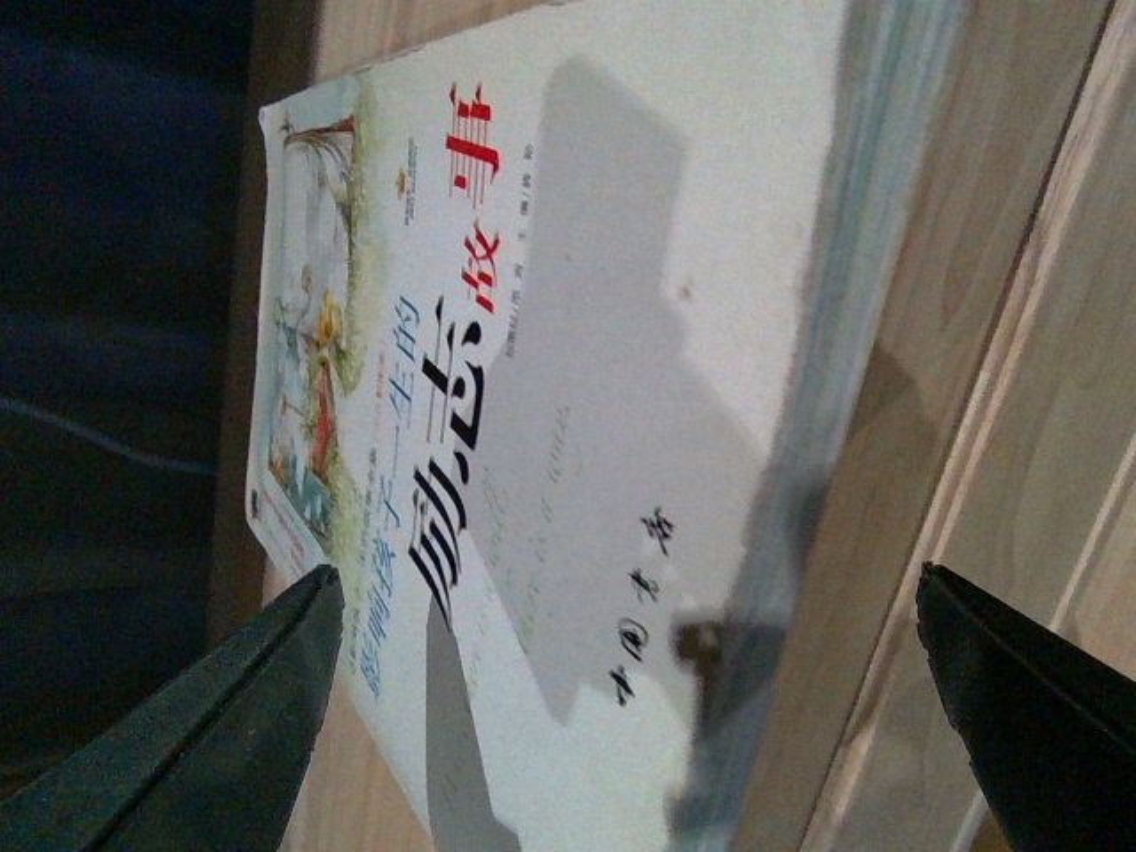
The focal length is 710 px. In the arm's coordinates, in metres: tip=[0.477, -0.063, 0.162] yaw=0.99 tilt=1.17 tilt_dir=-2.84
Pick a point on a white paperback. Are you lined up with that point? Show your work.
White paperback: at (586, 446)
Going straight down, the gripper lands at: (623, 593)
Offset right in the image ≈ 0.008 m (as if seen from straight overhead; perspective puts the point's pixel left of the landing spot)
Offset up in the image ≈ 0.021 m
Image right, in the arm's axes = (cos(yaw), sin(yaw)) = (cos(0.99), sin(0.99)) = (0.549, 0.836)
Image up, in the arm's axes = (-sin(yaw), cos(yaw)) = (-0.836, 0.549)
Move = offset right · image right + offset up · image up = 0.008 · (0.549, 0.836) + 0.021 · (-0.836, 0.549) = (-0.013, 0.018) m
New position = tip + move = (0.477, -0.063) + (-0.013, 0.018) = (0.464, -0.045) m
Distance to move = √((-0.013)² + 0.018²) = 0.022 m
Lined up (within 0.02 m)? 0.022 ≥ 0.02, so no
